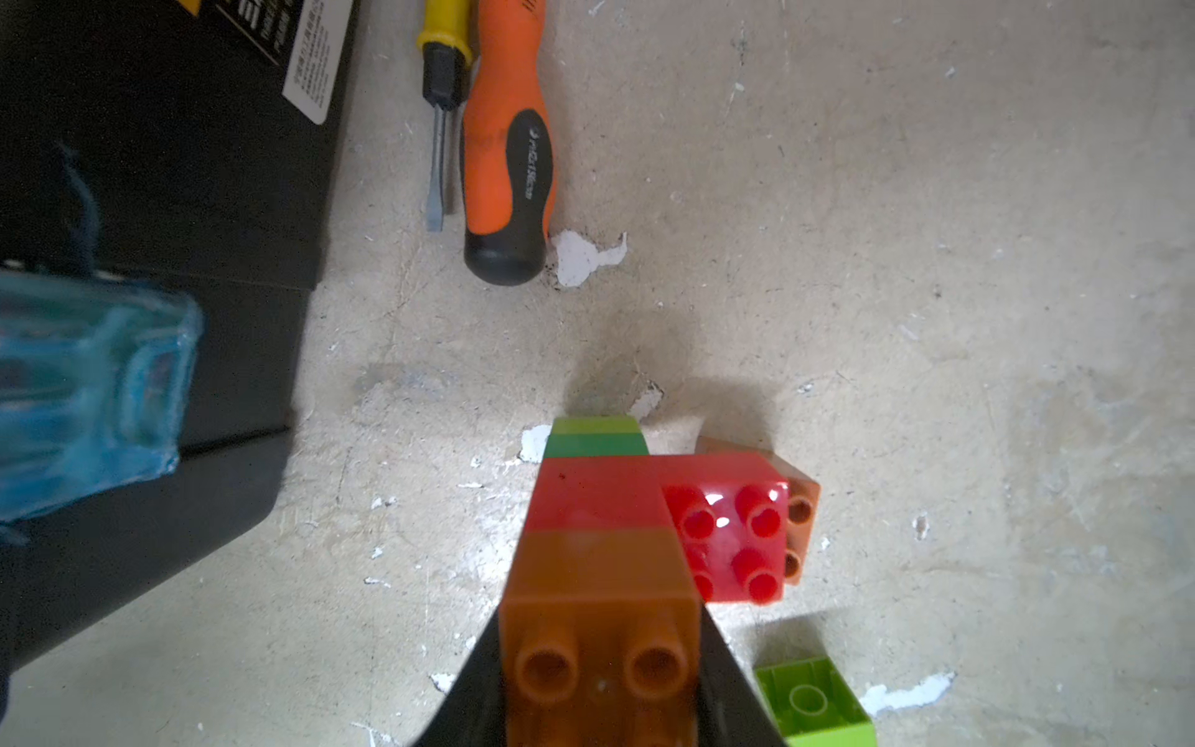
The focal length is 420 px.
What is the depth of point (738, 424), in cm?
16.9
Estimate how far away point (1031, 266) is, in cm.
16.1
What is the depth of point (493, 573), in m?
0.178
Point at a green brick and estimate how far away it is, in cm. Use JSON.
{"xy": [819, 717], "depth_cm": 14.9}
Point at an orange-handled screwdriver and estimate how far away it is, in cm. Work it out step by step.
Location: (504, 144)
Edges: (462, 143), (549, 140)
Size in pixels = sqrt((549 - 462)**2 + (143 - 140)**2) = 87 px
Real size ~ 2.8 cm
Distance from the camera = focal length * real size / size in pixels = 420 * 2.8 / 87 = 13.5 cm
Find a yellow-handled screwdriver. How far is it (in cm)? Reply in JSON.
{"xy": [442, 40], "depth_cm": 14.8}
